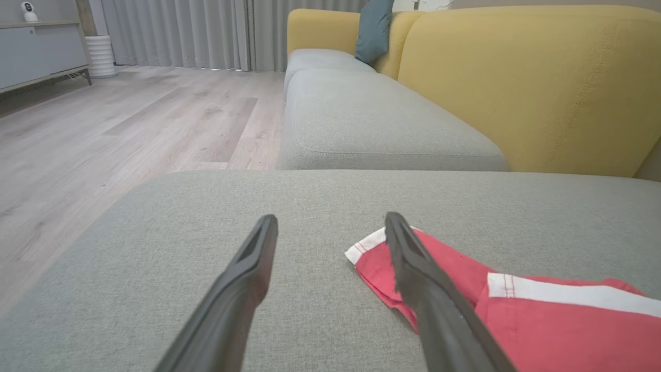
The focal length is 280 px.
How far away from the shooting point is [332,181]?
0.42m

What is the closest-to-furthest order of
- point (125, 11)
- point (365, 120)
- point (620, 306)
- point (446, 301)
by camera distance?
1. point (446, 301)
2. point (620, 306)
3. point (365, 120)
4. point (125, 11)

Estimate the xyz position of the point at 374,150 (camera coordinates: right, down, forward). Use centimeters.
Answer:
(10.2, -8.3, 64.3)

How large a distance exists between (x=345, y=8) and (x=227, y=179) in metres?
3.63

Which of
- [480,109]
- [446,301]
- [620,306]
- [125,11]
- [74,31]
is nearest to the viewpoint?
[446,301]

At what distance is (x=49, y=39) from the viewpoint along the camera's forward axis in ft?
6.38

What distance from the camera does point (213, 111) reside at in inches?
77.33

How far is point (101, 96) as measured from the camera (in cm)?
212.5

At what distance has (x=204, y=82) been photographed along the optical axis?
272.4 cm

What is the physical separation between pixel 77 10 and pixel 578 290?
147.61 inches

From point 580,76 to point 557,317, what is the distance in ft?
2.11

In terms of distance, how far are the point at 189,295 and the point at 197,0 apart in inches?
153.75

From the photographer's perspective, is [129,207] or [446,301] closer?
[446,301]

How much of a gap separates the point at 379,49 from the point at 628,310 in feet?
6.11

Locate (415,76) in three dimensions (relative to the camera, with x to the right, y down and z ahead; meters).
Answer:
(0.413, -0.533, 1.360)

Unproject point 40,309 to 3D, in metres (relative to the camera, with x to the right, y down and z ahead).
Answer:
(-0.252, 0.107, 0.220)

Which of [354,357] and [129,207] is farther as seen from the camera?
[129,207]

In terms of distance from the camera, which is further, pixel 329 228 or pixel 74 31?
pixel 74 31

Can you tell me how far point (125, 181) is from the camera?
1084mm

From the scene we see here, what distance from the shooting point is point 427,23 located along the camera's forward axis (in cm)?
128.5

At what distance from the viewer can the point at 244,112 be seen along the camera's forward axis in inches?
77.64

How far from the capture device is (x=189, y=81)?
9.072 ft

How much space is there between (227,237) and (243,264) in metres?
0.24
